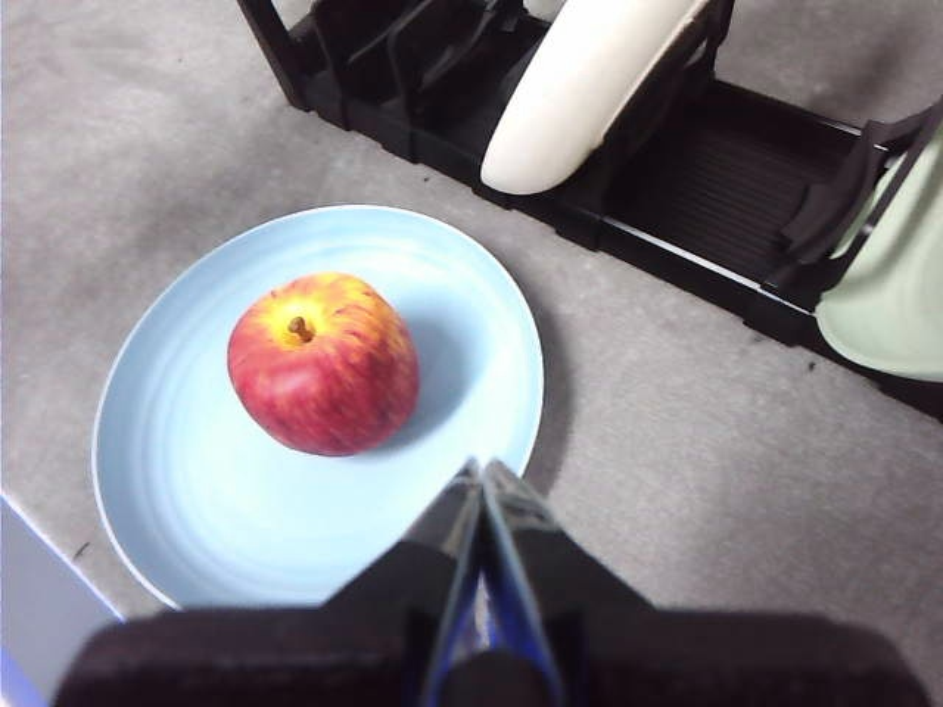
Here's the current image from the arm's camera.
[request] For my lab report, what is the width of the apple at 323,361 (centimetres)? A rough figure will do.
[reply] 7
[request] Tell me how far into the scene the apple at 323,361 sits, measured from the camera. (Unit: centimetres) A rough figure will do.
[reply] 24
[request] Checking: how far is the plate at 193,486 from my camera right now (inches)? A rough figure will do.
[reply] 12
